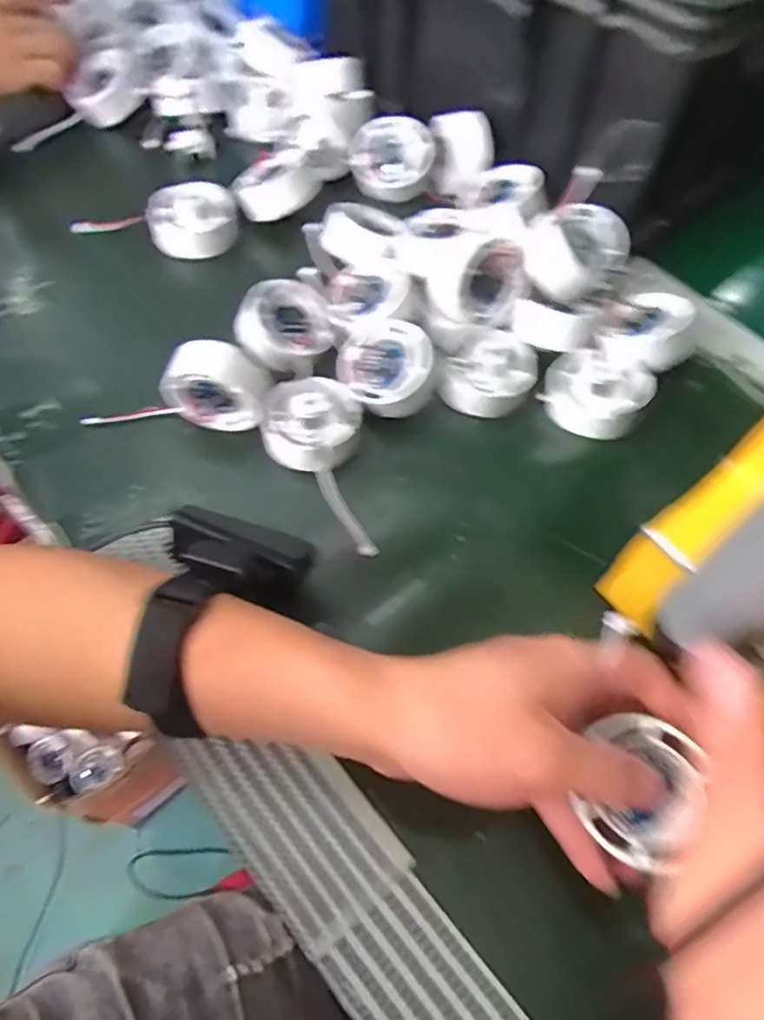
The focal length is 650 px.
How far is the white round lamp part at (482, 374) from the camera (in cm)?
41.2
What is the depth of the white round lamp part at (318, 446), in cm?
37.8
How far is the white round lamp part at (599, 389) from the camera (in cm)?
40.5
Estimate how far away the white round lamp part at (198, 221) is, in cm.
49.6
